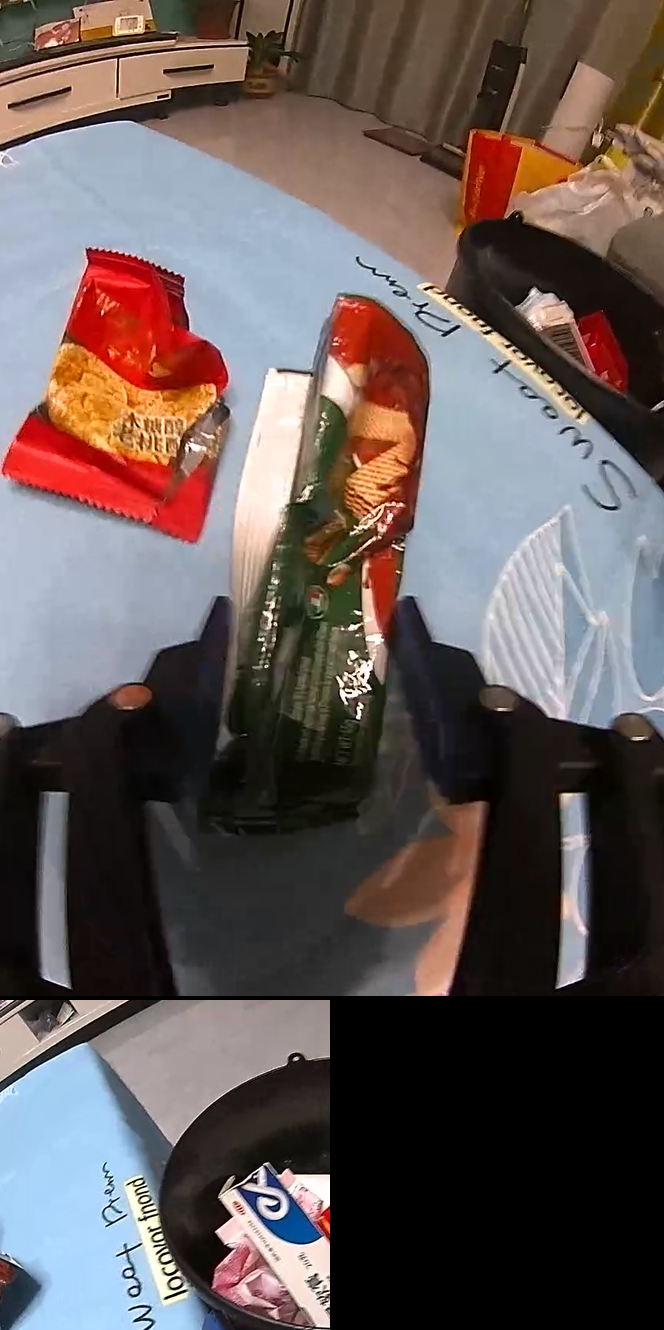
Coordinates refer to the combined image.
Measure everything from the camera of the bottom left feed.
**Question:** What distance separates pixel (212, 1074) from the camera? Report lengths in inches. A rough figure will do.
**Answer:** ~45 in

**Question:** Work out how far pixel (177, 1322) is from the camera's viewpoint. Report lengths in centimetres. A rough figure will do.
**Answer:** ~18 cm

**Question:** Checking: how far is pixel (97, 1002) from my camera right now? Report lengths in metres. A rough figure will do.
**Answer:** ~1.70 m

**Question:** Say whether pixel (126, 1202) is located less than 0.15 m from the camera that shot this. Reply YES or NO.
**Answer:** NO

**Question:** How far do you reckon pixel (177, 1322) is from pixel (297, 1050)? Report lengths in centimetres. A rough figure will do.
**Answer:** ~105 cm

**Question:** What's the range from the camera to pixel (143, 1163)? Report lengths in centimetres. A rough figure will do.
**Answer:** ~28 cm

